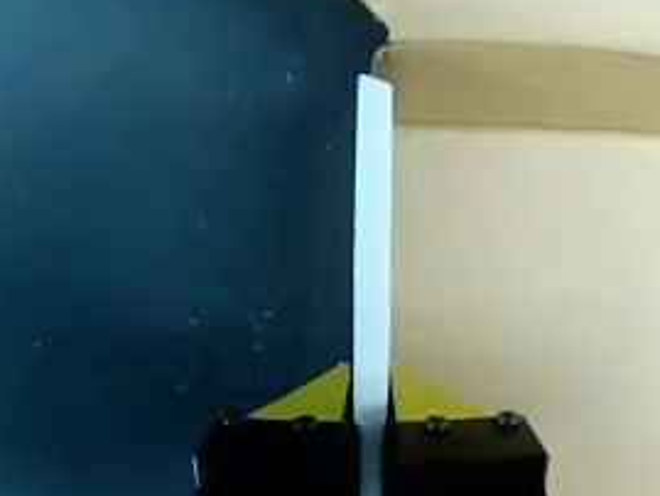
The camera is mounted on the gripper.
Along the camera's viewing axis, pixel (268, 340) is 12.9 centimetres out.
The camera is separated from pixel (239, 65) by 13.0 centimetres.
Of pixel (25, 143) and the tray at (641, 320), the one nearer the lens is the tray at (641, 320).
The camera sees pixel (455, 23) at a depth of 12.3 centimetres.
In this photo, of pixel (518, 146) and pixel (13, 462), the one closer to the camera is pixel (518, 146).
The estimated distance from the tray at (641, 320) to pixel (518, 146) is 5.6 centimetres.
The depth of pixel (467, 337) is 12.0 centimetres.
